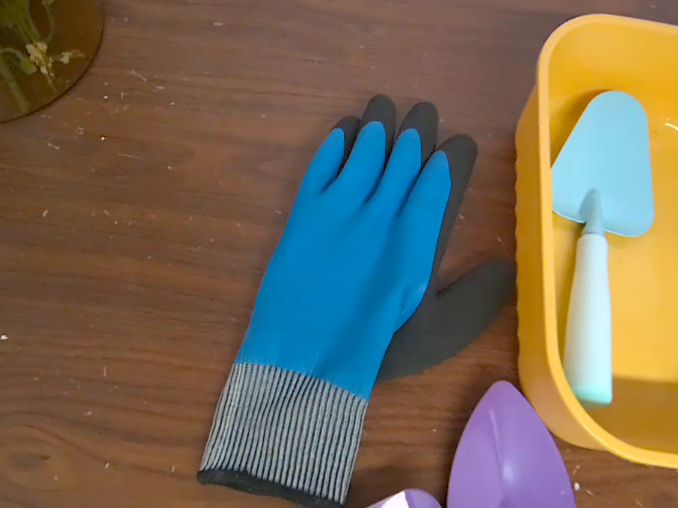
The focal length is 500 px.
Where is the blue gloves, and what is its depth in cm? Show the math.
Position in the image: (360, 254)
Edge pixels: (298, 503), (445, 140)
Apparent span = sqrt((445 - 298)^2 + (503 - 140)^2) = 392 px
Real span: about 21.6 cm
Depth = focal length * real span / apparent span = 500 * 21.6 / 392 = 27.6 cm
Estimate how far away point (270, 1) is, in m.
0.370
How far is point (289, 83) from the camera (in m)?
0.349
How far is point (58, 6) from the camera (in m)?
0.290
